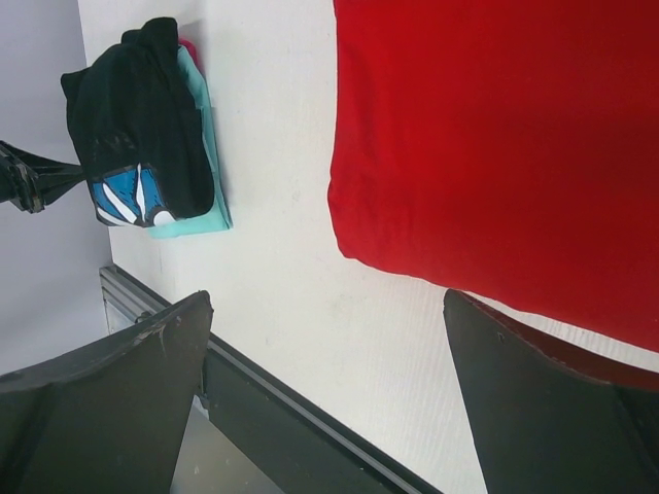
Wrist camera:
What's the depth to the black base rail @ (x=310, y=413)? 46.1 centimetres
What's the distance from my viewpoint to point (x=357, y=346)? 38.3 centimetres
Tell me whether point (x=340, y=456) is closer to the camera than point (x=458, y=51). Answer yes or no. No
Estimate how far from the lens point (x=266, y=440) is. 53.3 centimetres
